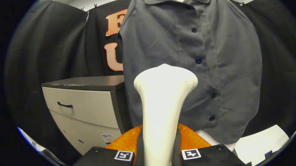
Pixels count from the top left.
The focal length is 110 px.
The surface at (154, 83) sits 136mm from the camera.
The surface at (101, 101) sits 283mm from the camera.
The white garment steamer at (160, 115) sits 112mm from the camera.
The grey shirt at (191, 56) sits 236mm from the camera.
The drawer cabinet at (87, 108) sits 305mm from the camera.
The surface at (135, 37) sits 267mm from the camera.
